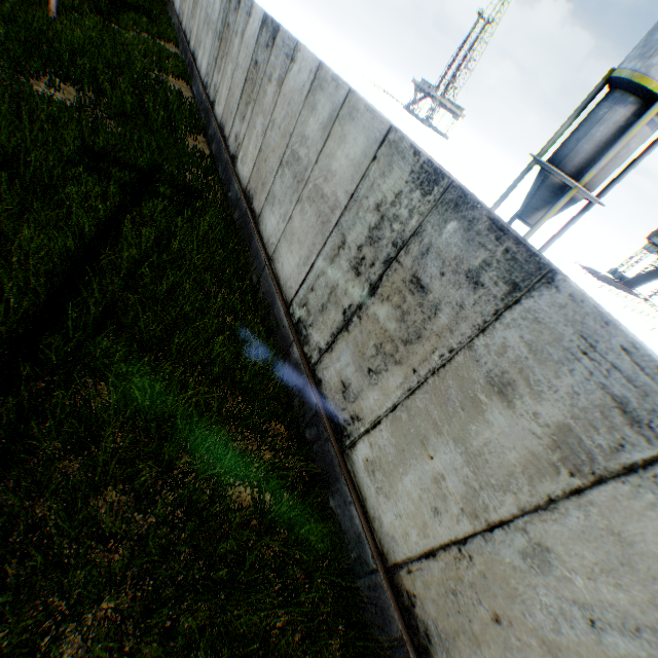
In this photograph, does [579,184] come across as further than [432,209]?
Yes

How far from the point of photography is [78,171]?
233 inches

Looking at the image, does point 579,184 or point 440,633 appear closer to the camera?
point 440,633

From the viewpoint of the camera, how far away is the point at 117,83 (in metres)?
9.19

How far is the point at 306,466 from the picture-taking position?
4359 millimetres

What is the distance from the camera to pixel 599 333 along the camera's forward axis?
2.04 m

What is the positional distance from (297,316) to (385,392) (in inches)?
83.8

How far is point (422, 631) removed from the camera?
116 inches

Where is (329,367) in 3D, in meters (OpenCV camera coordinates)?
(0.01, 0.51, 4.34)

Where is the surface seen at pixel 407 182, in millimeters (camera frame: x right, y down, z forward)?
(820, -1528, 3432)

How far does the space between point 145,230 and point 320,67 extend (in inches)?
149

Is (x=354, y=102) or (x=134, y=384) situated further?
(x=354, y=102)

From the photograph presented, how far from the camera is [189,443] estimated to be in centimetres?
389

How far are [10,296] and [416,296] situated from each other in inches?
170

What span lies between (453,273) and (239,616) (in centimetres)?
377

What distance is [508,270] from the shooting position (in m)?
2.53

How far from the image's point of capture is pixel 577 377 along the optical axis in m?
2.12

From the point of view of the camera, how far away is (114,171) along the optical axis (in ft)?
20.5

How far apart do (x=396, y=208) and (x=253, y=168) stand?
477 centimetres

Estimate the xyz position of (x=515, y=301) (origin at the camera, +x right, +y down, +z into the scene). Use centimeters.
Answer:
(140, -20, 247)

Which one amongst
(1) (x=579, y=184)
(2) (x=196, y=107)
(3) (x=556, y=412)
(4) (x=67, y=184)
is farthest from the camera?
(1) (x=579, y=184)

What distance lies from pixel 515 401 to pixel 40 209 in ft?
22.3

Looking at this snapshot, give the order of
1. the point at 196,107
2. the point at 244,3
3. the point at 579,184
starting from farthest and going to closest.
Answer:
the point at 579,184
the point at 196,107
the point at 244,3
